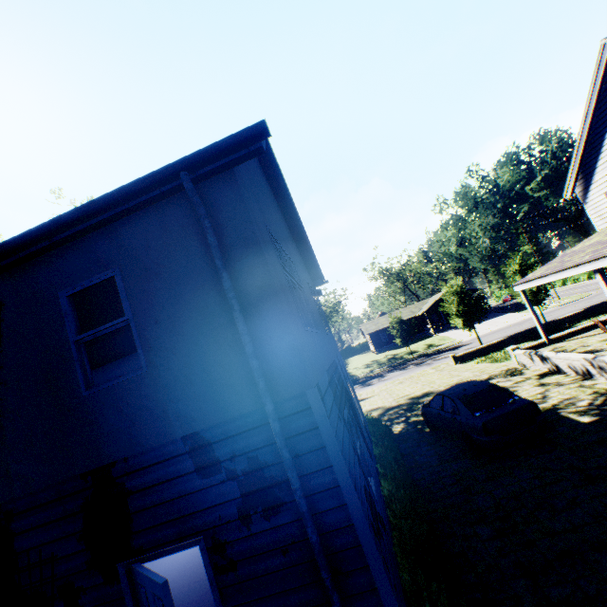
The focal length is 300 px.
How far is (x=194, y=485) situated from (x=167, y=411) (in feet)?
3.30

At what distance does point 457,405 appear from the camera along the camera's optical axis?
9227 mm

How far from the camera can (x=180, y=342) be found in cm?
416

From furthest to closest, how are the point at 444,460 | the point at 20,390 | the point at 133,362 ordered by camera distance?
the point at 133,362 > the point at 444,460 > the point at 20,390

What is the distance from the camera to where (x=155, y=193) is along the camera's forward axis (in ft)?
14.1

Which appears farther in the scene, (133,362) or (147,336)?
(133,362)

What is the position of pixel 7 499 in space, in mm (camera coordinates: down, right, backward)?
(2765, -4185, -4285)

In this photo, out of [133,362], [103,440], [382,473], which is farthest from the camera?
[133,362]

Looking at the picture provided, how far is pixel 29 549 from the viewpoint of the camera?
4.15 meters

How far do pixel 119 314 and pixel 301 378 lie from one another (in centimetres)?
1278

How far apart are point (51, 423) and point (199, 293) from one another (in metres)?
2.83

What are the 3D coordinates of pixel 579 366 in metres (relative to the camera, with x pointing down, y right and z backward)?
(2.37, 10.38, -11.40)

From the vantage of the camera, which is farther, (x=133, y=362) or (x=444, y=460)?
(x=133, y=362)

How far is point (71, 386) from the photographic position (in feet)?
14.2

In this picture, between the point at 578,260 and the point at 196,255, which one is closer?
the point at 196,255

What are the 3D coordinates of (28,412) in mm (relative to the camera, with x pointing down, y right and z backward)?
(1570, -3969, -4387)

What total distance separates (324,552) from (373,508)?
1.47m

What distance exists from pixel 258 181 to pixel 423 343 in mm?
44562

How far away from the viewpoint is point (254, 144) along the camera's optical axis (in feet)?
13.3

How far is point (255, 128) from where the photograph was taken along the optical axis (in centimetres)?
388

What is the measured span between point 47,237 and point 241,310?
2.99m

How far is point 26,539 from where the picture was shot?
164 inches

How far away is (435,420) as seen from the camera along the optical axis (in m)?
10.8
